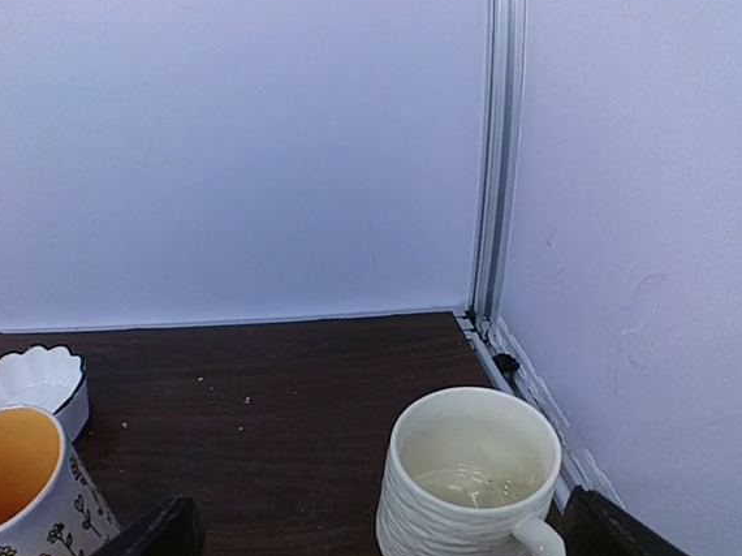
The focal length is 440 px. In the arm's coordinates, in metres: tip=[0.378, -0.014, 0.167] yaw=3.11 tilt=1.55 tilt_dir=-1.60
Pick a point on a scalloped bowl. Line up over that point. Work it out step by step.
Scalloped bowl: pixel (47, 378)
Spot straight below the gripper: below the picture
Error right in the picture ≈ -0.322 m
Error up in the picture ≈ 0.210 m
Picture right, in the arm's axes = (cos(yaw), sin(yaw)) = (cos(3.11), sin(3.11)) = (-1.000, 0.032)
Picture up, in the arm's axes = (-sin(yaw), cos(yaw)) = (-0.032, -1.000)
Move = error right * picture right + error up * picture up = -0.322 * (-1.000, 0.032) + 0.210 * (-0.032, -1.000) = (0.315, -0.220) m
Target = tip + move = (0.378, -0.014) + (0.315, -0.220) = (0.693, -0.234) m
Length of the move = sqrt(0.315^2 + (-0.220)^2) = 0.384 m
Lined up to begin with (within 0.02 m)? 0.384 >= 0.02, so no
